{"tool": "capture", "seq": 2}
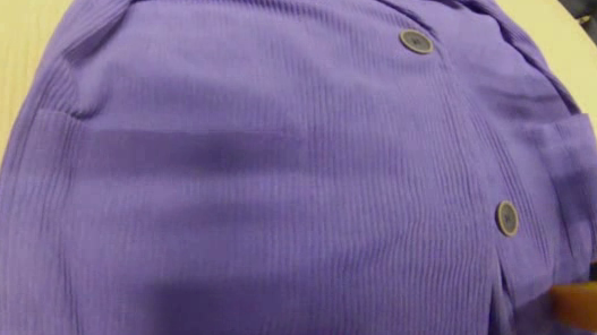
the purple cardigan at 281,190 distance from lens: 7 inches
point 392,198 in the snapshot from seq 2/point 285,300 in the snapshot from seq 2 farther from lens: point 392,198 in the snapshot from seq 2
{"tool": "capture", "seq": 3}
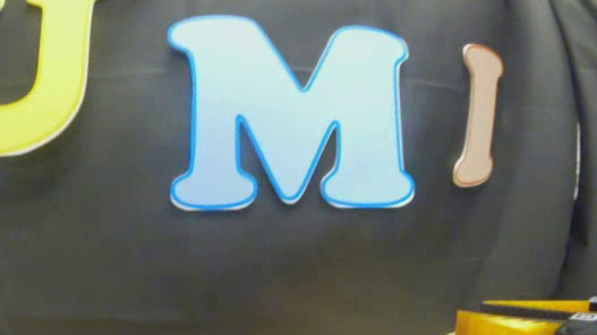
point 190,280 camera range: 21 inches
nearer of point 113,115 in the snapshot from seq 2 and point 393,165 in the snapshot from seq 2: point 113,115 in the snapshot from seq 2
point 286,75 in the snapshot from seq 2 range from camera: 8 inches
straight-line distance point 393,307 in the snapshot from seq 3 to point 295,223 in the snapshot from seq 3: 13 inches
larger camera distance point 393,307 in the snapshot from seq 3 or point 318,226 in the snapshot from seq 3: point 393,307 in the snapshot from seq 3
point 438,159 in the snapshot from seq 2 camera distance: 8 inches
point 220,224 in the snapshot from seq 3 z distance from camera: 21 inches
